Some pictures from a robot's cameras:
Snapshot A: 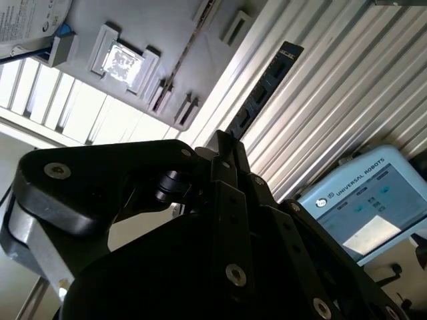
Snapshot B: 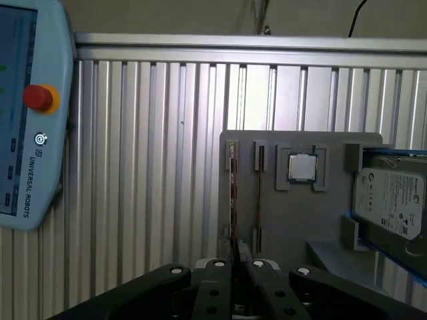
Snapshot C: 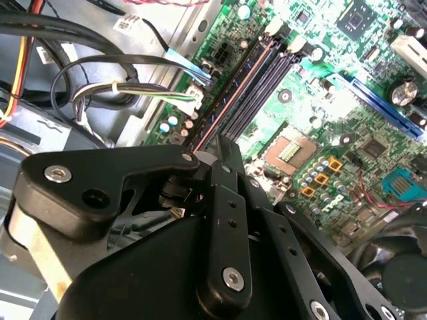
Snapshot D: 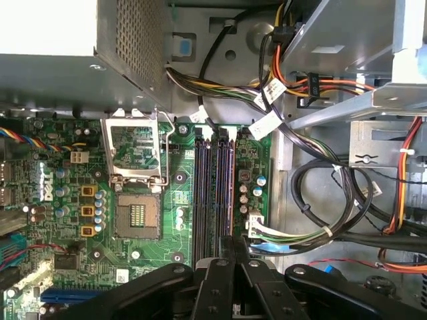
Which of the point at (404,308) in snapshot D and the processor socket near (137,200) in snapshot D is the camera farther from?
processor socket near (137,200) in snapshot D
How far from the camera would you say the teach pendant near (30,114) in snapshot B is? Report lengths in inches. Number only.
12.7
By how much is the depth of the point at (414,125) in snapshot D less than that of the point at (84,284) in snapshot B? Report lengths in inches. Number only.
7.3
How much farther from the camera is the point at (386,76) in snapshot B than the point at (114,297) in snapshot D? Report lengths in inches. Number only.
9.6
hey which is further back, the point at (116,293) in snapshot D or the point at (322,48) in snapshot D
point at (322,48) in snapshot D
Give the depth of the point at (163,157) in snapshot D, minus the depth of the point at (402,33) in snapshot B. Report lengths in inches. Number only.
-3.6
